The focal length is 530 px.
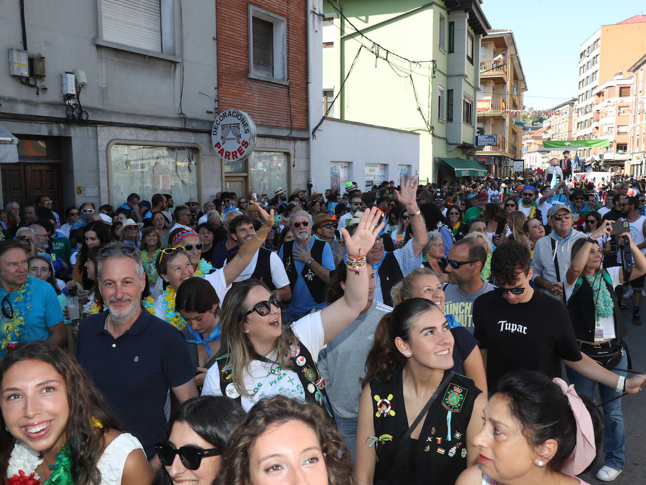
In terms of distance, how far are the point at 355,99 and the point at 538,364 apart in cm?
2537

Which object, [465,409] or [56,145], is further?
[56,145]

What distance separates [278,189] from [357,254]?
12.9 m

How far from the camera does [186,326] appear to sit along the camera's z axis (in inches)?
162

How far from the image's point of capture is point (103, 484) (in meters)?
2.19

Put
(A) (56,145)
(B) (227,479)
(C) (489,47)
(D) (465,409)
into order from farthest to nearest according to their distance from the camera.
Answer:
1. (C) (489,47)
2. (A) (56,145)
3. (D) (465,409)
4. (B) (227,479)

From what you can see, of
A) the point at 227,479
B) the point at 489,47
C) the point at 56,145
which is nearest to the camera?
the point at 227,479

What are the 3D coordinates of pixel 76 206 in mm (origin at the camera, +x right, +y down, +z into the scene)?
(-4748, -690, 10243)

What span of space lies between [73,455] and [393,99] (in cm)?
2641

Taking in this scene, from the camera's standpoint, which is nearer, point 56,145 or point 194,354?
point 194,354

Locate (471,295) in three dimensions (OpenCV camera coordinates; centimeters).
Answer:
(121, 43, 426)

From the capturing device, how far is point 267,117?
15.0 meters

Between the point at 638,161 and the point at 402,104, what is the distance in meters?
52.0

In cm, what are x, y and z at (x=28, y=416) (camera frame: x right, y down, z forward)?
(-119, 70, 215)

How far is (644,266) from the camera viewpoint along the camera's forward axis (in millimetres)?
4476

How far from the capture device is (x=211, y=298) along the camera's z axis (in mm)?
3791

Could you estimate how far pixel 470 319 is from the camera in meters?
4.19

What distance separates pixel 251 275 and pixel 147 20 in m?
8.88

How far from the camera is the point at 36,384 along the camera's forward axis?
2.20 meters

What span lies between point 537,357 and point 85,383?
2.73 meters

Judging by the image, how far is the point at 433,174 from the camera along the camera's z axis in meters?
28.5

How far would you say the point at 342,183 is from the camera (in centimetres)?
1948
